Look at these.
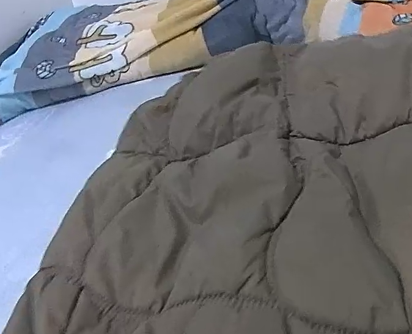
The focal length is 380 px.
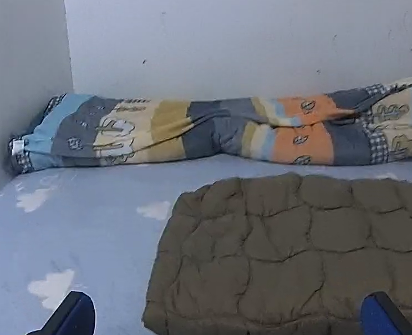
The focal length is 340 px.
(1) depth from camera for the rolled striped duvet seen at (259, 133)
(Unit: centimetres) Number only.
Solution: 97.0
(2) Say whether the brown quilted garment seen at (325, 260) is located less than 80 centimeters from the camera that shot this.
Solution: Yes
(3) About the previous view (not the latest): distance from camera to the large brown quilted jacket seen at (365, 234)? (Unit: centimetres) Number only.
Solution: 12.9
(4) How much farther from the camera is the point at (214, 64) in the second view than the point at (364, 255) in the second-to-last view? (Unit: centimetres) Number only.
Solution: 125.1
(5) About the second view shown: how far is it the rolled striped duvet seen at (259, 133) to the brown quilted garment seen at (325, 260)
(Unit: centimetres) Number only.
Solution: 59.3
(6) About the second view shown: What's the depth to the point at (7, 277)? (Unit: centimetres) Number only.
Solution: 55.0
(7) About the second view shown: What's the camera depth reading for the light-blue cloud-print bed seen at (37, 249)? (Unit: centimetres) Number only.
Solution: 63.3
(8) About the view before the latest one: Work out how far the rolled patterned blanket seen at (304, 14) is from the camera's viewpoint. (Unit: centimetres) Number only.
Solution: 58.5
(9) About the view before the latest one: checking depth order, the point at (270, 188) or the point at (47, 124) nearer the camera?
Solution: point at (270, 188)
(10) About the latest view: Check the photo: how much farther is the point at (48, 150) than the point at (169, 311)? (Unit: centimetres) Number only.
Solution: 60.3
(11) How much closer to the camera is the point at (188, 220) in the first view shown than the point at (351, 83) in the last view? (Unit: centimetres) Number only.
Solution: 114.2
